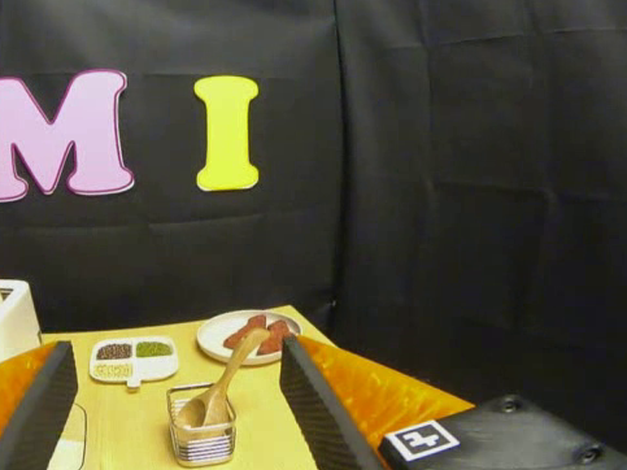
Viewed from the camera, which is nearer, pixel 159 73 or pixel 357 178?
pixel 159 73

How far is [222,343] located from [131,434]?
1.038 feet

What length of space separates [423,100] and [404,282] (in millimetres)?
547

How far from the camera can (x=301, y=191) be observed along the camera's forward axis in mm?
1157

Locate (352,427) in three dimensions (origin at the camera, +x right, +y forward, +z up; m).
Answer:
(0.014, 0.098, -0.056)

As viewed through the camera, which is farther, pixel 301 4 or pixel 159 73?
pixel 301 4

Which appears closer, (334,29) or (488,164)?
(488,164)

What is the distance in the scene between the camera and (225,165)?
101.7cm

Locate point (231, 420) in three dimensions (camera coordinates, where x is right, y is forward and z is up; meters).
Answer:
(-0.079, 0.470, -0.265)

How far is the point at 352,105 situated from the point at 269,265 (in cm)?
56.8

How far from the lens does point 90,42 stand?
766mm

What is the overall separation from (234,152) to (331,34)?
534 millimetres

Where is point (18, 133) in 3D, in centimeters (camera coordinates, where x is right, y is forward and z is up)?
(-64.3, 72.3, 24.3)

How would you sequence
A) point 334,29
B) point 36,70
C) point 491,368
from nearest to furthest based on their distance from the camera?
point 36,70, point 491,368, point 334,29

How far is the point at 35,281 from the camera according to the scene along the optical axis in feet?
2.657

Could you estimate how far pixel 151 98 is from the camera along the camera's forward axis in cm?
87.9

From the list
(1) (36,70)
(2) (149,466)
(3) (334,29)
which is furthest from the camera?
(3) (334,29)

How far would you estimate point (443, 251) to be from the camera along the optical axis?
3.480 feet

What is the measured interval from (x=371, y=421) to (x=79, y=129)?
93.9 cm

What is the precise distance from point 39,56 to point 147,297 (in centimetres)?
72.5

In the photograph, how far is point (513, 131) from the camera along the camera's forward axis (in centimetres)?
87.5

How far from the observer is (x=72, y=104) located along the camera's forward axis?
2.548 ft

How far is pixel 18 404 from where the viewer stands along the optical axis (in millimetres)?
85
